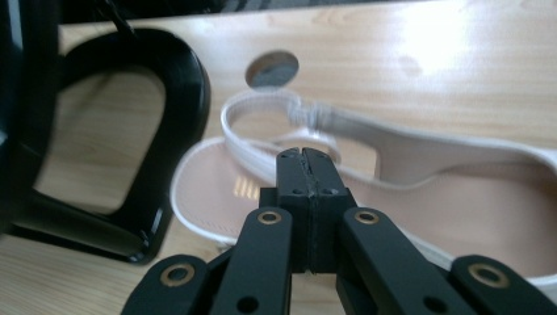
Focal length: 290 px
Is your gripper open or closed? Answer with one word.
Closed
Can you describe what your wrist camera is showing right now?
A pale pinkish sandal with a white edge lies on a light wood-grain surface, partly hidden behind my dark gripper fingers. To the left is a glossy black object with a loop-shaped opening, and there is a round dark spot on the surface above the sandal.
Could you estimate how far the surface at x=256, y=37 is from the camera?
28.4 centimetres
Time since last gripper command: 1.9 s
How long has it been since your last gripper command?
It has been 1.9 seconds since my last gripper command.
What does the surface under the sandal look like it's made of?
Light-coloured wood
